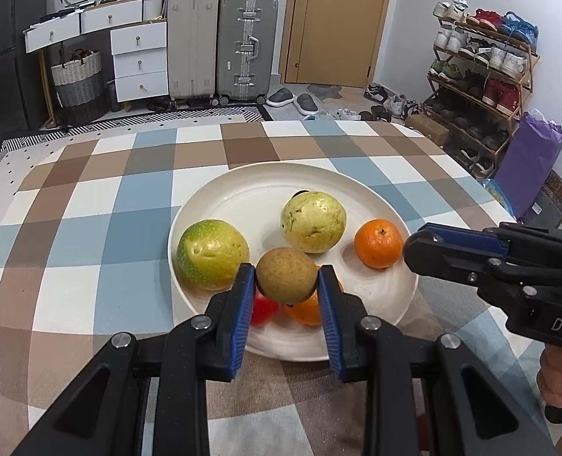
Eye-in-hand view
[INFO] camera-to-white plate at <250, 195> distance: 29.6 centimeters
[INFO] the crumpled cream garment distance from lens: not visible
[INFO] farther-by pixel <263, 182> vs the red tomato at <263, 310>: 12.6 centimeters
